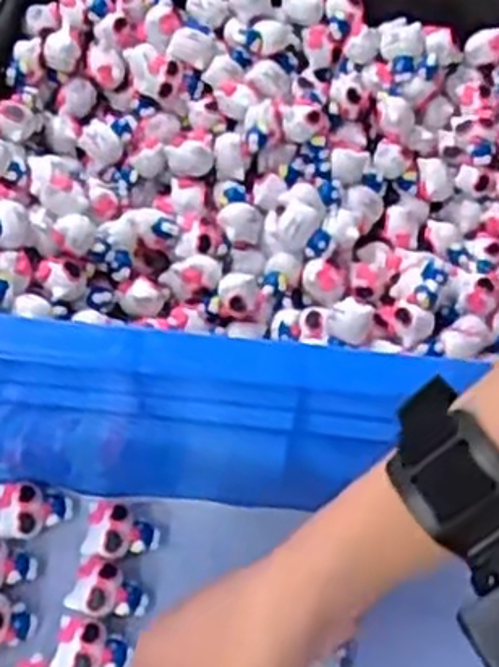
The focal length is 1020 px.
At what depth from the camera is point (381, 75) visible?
0.618 metres

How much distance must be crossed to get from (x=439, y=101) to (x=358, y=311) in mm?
180

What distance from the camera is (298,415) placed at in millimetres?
406

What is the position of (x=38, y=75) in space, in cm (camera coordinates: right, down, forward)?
(-12.6, -15.5, 60.8)

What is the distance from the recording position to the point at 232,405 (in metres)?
0.404

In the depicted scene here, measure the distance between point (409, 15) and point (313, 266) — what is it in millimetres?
186

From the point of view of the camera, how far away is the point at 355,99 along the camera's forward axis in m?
0.615

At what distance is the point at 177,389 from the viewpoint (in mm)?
398

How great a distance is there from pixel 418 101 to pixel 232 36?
12.1 cm

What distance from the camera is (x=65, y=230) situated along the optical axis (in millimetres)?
538

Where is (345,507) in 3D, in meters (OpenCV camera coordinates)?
(0.033, 0.059, 0.352)

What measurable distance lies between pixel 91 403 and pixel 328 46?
314mm

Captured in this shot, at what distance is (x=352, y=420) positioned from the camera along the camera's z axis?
15.84 inches

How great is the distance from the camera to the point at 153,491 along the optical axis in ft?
1.646

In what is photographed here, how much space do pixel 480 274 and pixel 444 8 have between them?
0.594ft

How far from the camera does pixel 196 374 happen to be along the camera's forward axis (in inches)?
15.24

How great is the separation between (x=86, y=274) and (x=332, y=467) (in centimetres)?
18.8

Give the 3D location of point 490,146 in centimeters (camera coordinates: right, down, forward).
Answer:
(14.4, -11.2, 60.4)
